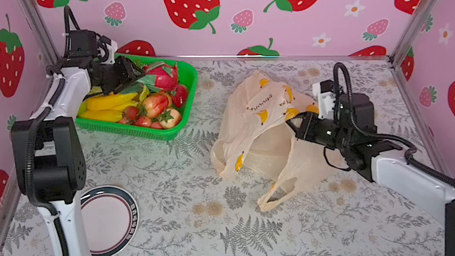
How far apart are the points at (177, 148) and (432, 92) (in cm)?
79.1
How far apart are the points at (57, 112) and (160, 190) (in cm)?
42.9
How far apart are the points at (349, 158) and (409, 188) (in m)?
0.132
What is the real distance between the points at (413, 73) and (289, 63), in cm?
41.6
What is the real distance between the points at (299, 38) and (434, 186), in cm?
77.3
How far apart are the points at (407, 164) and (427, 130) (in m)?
0.633
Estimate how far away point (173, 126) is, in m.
0.961
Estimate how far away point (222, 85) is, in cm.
117.1
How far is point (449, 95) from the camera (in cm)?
101.8
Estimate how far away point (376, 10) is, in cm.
113.5
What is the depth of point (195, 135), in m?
1.048
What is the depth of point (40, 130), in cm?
59.0
